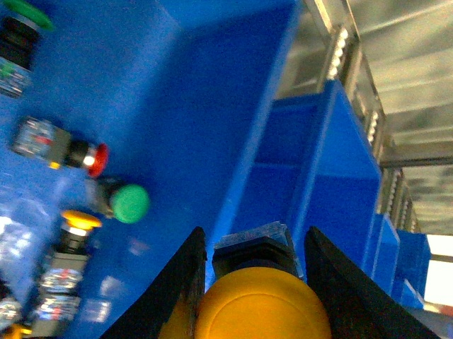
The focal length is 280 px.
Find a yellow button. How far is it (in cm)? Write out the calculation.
Location: (81, 220)
Endpoints: (62, 215), (100, 225)
Size in the image = sqrt((100 - 62)**2 + (225 - 215)**2) = 39 px
Real size ~ 3.9 cm
Depth = focal length * real size / size in the image = 280 * 3.9 / 39 = 28.0 cm
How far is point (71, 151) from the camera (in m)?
0.273
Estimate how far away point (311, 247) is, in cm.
8.7
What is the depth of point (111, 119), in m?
0.334
